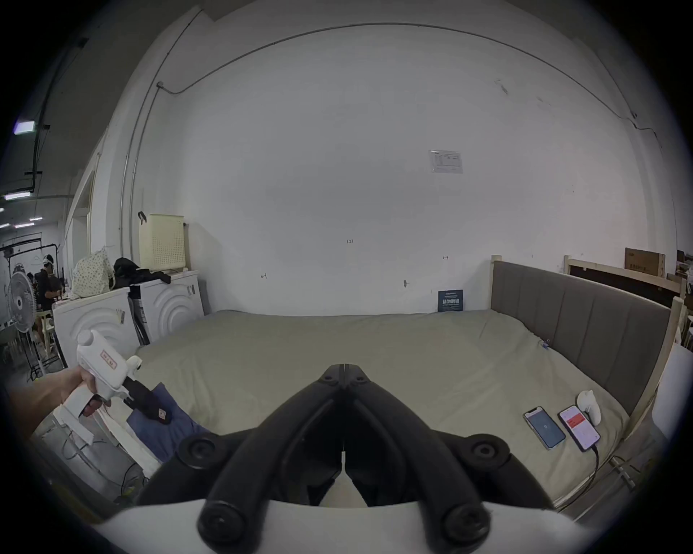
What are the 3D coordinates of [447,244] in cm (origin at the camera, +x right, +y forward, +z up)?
(64.0, 119.3, 21.1)

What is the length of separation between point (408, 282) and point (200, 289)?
5.691 feet

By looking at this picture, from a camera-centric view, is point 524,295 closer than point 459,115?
Yes

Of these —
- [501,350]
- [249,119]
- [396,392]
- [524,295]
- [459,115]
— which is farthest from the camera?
[249,119]

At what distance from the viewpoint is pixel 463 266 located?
3.922 ft

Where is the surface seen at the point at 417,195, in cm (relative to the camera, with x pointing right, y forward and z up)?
(44.4, 117.7, 51.5)

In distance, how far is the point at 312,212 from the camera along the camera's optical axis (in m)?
1.293

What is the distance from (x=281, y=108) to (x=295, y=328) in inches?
63.76

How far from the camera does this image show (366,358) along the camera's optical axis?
750 millimetres

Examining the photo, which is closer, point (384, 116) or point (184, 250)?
point (384, 116)

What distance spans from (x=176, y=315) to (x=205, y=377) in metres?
0.885

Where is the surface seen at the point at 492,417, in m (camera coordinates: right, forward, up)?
(0.374, 0.356, -0.360)

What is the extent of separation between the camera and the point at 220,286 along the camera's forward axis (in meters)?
1.504

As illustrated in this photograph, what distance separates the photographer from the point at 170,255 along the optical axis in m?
1.264

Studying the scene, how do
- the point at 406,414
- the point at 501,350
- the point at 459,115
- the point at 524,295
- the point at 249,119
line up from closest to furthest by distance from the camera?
the point at 406,414
the point at 501,350
the point at 524,295
the point at 459,115
the point at 249,119

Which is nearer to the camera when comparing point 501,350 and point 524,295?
point 501,350

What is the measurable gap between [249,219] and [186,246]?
2.613ft

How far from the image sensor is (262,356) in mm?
782

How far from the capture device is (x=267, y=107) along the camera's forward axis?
3.945 ft

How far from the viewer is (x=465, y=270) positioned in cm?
119.7

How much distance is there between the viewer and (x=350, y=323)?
1.124m

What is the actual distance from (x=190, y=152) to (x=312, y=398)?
237.0 centimetres

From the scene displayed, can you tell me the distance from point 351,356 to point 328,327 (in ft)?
1.118
